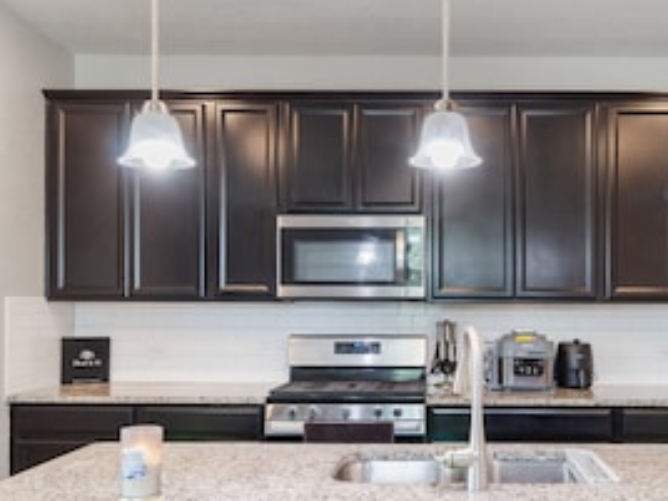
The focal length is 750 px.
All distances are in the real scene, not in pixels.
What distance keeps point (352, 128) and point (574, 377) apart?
168cm

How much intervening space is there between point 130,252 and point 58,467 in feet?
6.49

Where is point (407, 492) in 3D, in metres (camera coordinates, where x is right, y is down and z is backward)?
(0.17, 0.56, -1.69)

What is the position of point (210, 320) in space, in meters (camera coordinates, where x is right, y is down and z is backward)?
(-0.64, 0.39, -4.17)

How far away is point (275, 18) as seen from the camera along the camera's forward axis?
368 centimetres

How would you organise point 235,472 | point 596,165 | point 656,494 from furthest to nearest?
1. point 596,165
2. point 235,472
3. point 656,494

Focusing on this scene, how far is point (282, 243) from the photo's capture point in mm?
3789

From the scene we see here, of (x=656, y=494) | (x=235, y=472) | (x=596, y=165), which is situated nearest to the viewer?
(x=656, y=494)

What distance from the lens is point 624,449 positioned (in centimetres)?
207

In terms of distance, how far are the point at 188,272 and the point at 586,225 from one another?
6.59ft

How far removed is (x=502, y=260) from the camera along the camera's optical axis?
365cm

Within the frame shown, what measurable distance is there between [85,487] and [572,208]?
2634 mm

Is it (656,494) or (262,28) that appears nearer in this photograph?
(656,494)

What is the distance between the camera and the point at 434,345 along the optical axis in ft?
12.8

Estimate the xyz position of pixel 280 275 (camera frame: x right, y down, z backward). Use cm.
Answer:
(-25, 13, -378)

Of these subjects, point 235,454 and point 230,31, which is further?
point 230,31

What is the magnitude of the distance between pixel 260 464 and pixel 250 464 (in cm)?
3

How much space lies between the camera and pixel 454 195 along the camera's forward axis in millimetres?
3713

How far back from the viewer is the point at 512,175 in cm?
367

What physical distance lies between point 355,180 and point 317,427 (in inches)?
48.3

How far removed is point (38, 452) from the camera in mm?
3653

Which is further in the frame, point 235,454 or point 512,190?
point 512,190

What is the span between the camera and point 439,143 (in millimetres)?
1913
